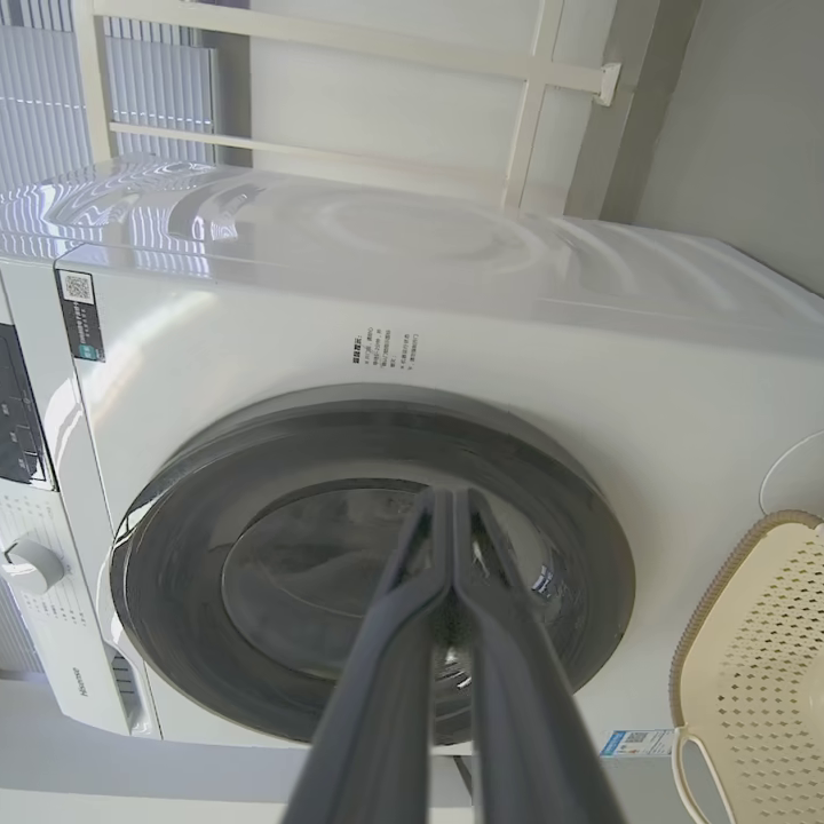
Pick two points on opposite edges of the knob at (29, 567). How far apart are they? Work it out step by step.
Real size: about 5.2 cm
Edge pixels: (11, 545), (47, 589)
Size in pixels = sqrt((47 - 11)^2 + (589 - 545)^2) = 57 px
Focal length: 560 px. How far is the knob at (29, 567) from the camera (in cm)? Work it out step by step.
Distance from the camera = focal length * real size / size in pixels = 560 * 5.2 / 57 = 51.1 cm
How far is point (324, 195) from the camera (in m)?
0.623
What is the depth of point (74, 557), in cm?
50.1
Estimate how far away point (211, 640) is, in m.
0.532
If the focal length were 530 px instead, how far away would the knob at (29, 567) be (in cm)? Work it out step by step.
Distance from the camera = focal length * real size / size in pixels = 530 * 5.2 / 57 = 48.4 cm
